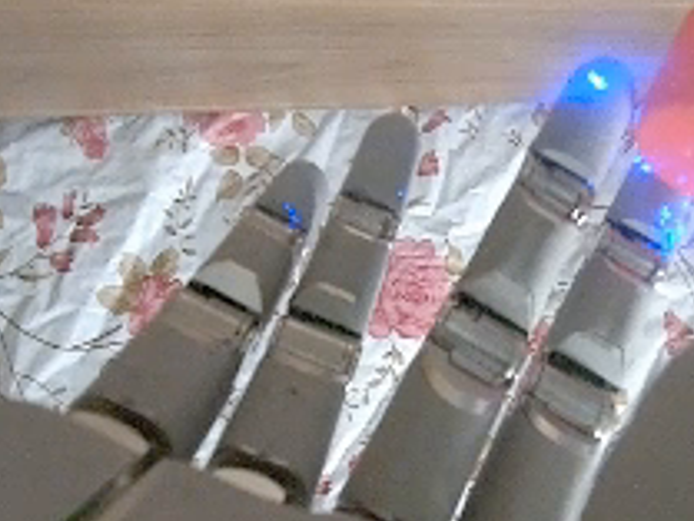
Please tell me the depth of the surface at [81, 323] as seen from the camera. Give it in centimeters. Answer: 59.6 centimeters
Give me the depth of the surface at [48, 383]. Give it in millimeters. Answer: 590 millimeters
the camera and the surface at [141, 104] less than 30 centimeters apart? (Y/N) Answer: N
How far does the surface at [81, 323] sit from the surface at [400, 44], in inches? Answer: 12.2 inches
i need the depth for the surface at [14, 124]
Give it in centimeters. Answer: 61.3 centimeters
